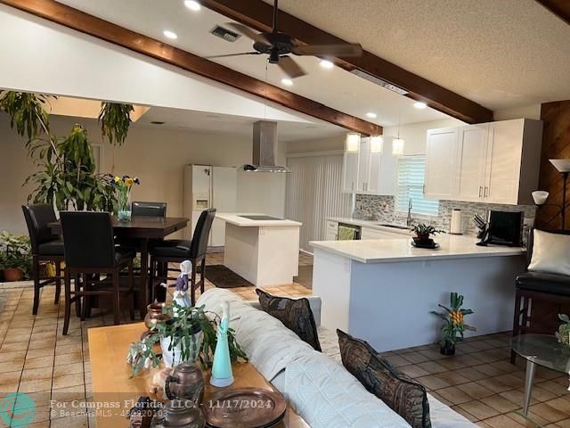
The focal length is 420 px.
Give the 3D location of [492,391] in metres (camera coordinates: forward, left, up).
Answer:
(3.03, -1.49, -1.28)

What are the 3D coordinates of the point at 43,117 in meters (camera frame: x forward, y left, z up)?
(5.38, 3.10, 1.24)

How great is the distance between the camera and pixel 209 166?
8.09 metres

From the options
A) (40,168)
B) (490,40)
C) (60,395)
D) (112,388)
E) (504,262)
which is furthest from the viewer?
(40,168)

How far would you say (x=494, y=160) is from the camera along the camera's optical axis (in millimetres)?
4430

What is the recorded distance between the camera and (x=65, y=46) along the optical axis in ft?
15.4

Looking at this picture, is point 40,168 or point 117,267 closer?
point 117,267

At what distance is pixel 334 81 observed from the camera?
4984 mm

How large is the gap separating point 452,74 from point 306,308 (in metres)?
3.07

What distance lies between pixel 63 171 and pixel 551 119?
5.56 meters

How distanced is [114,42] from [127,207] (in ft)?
6.41

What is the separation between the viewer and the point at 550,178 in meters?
4.24

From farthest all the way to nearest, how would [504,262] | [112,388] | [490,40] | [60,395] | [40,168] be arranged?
[40,168] → [504,262] → [490,40] → [60,395] → [112,388]

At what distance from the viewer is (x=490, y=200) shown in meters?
4.46

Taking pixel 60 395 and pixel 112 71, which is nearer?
pixel 60 395

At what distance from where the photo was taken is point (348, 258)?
136 inches

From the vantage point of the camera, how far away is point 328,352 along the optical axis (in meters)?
2.43

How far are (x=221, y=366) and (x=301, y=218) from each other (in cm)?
738

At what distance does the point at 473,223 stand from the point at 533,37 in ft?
8.20

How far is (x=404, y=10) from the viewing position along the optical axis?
3.08 meters

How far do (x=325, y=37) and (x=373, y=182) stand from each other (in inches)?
118

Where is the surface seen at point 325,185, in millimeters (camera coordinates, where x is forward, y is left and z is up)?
(8109, -783, 542)
